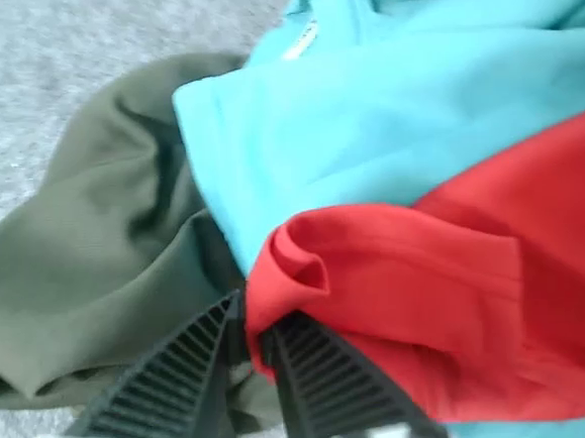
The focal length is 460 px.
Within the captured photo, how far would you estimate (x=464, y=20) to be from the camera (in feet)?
0.54

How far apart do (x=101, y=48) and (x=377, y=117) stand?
0.544ft

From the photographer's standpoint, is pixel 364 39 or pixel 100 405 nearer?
pixel 100 405

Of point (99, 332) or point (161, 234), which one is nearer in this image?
point (99, 332)

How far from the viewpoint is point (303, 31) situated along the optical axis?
0.20 m

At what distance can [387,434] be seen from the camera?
0.08 m

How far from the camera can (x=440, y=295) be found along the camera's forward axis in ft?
0.48

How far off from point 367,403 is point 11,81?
273 mm

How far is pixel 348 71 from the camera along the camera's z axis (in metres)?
0.16

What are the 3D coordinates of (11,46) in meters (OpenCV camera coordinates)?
(-0.162, -0.100, 0.262)

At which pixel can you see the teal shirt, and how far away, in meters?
(363, 114), 0.159 meters

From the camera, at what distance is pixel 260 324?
0.12m

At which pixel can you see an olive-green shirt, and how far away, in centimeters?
(71,275), 16.5 centimeters

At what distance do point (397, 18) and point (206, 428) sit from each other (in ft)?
0.52

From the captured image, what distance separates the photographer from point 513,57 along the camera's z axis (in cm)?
15.0

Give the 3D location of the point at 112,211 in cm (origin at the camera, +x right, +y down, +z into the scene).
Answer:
(-7.2, -0.3, 18.1)

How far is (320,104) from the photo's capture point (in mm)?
161

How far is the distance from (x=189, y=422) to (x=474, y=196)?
10.8 cm

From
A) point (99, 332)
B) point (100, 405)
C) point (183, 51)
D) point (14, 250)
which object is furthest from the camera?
point (183, 51)
